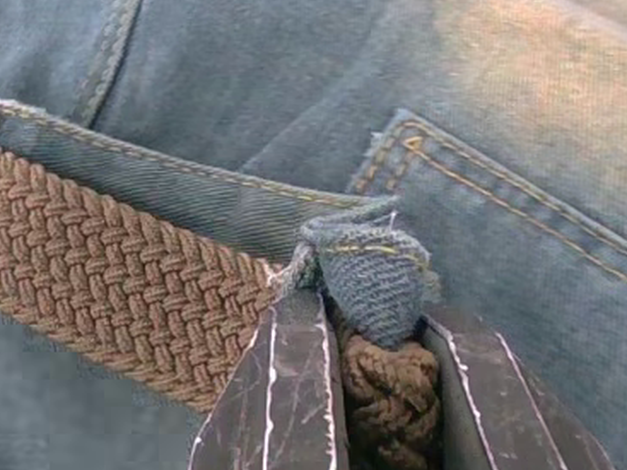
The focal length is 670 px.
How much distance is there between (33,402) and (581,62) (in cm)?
14.1

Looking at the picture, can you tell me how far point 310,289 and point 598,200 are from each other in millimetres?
81

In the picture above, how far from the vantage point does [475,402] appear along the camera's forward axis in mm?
67

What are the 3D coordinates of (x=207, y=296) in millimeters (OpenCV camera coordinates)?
(-17, 10, 111)

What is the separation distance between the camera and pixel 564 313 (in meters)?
0.132

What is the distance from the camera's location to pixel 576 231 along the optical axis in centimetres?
14.0

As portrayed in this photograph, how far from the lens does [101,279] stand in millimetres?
118

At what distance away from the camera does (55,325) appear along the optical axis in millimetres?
117

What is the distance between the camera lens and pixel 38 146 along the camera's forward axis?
156mm

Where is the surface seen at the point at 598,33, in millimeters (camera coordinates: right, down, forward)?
(67, -47, 155)

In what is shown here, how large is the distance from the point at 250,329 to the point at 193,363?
11 mm

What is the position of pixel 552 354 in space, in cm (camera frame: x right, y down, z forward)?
(4.7, 2.3, 12.9)

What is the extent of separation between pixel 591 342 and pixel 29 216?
10.9cm

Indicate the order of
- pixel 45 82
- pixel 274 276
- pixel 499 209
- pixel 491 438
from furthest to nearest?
pixel 45 82
pixel 499 209
pixel 274 276
pixel 491 438

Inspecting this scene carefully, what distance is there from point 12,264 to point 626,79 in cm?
13.4

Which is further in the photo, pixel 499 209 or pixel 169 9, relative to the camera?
pixel 169 9

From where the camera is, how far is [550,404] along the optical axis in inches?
2.67

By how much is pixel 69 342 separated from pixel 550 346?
9.0 centimetres

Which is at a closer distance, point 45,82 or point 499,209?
point 499,209

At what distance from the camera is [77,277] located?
4.67 inches

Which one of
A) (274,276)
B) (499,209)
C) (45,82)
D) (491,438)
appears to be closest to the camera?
(491,438)

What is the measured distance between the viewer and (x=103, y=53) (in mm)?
184
